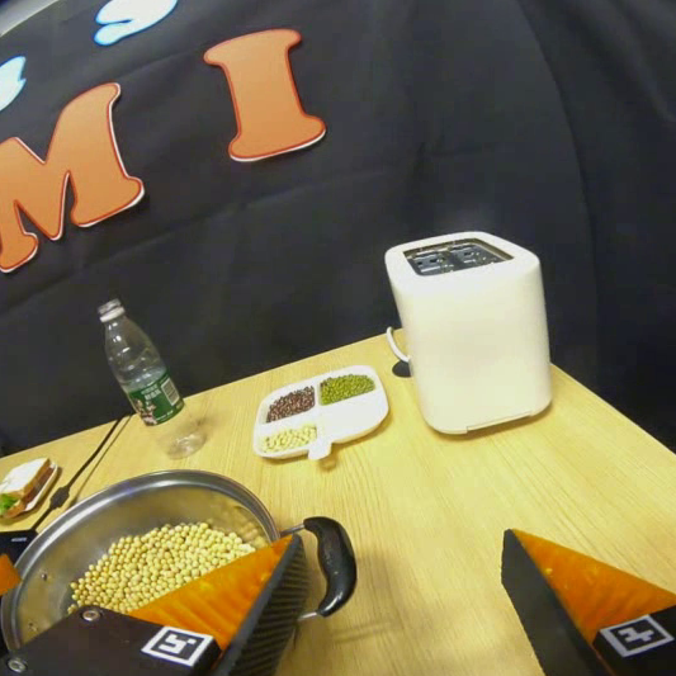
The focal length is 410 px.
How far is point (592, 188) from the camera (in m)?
0.605
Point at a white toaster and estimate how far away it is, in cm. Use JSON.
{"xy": [463, 277], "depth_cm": 28.0}
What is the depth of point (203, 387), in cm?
69.3
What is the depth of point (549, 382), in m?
0.325
